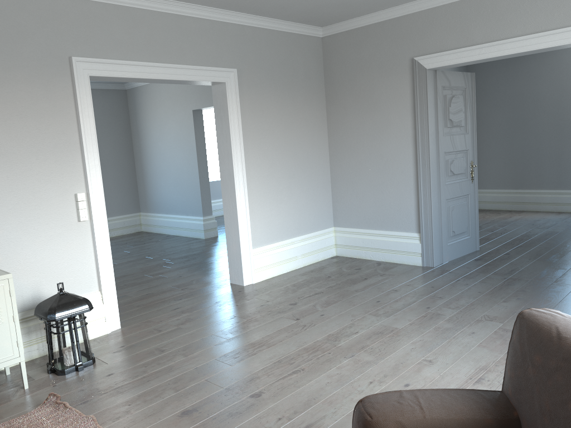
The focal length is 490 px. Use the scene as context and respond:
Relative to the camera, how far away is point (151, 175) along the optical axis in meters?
8.97

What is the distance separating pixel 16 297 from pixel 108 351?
0.76 m

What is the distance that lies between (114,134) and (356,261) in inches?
214

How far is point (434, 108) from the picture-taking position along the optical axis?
5.17 meters

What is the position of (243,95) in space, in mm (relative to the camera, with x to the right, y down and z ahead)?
(-429, -1182, 5045)

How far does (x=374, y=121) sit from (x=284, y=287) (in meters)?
2.13

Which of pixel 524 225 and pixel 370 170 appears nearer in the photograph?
pixel 370 170

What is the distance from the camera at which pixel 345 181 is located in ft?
19.6

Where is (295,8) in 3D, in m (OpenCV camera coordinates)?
(0.10, -2.00, 4.88)

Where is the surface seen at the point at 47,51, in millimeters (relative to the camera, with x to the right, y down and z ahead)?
(-1763, -1178, 3657)

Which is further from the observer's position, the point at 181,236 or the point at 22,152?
the point at 181,236

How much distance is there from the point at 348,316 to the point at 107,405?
76.0 inches

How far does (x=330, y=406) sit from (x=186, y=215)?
610 cm

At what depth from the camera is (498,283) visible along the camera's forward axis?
455cm

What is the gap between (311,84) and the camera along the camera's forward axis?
5.79 metres

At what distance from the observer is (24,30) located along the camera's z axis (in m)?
3.54

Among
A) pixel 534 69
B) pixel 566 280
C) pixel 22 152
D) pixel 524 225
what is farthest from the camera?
pixel 534 69

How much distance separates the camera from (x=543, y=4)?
4230 millimetres

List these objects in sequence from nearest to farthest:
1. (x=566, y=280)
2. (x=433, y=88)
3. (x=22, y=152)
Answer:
(x=22, y=152) < (x=566, y=280) < (x=433, y=88)

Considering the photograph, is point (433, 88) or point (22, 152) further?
point (433, 88)

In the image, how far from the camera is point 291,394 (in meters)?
2.82

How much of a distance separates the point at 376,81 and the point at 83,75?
3063 millimetres

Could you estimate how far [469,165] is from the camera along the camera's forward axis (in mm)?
5674
